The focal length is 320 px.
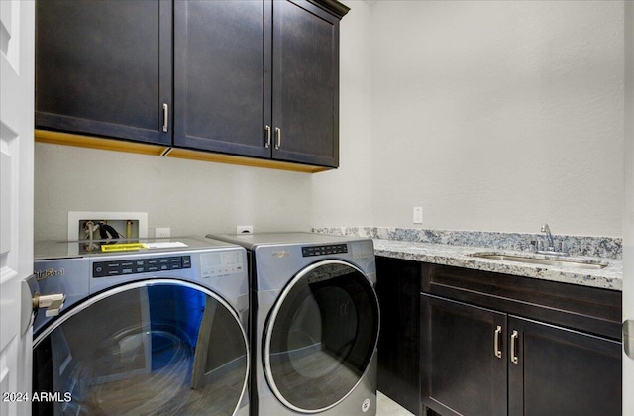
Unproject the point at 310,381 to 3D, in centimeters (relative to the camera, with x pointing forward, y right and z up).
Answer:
(141, -3, -77)

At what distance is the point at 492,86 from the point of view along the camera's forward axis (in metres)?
2.00

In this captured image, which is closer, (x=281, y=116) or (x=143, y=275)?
(x=143, y=275)

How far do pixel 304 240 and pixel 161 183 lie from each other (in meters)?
0.86

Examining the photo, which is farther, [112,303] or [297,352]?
[297,352]

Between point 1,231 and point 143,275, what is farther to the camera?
point 143,275

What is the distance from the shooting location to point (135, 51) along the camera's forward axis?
131 cm

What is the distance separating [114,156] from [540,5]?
2.45 meters

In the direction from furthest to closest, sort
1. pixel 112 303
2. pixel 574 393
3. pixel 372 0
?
pixel 372 0 > pixel 574 393 > pixel 112 303

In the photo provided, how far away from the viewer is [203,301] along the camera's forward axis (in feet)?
3.66

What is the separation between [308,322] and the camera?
4.58ft

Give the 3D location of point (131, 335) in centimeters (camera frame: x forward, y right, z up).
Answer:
(98, -57, -39)

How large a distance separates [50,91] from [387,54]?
2280 mm

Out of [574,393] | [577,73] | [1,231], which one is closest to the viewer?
[1,231]

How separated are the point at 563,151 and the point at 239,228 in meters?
1.89

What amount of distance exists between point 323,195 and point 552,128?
1448 mm

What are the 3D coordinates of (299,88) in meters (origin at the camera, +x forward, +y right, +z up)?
(1.80, -0.10, 0.68)

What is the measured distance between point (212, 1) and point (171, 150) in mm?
725

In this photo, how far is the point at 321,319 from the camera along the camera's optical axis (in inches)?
56.4

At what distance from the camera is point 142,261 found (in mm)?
1020

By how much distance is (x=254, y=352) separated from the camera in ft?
4.14

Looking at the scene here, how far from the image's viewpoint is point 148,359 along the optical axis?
1.01 metres

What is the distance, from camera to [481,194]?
2.04 meters
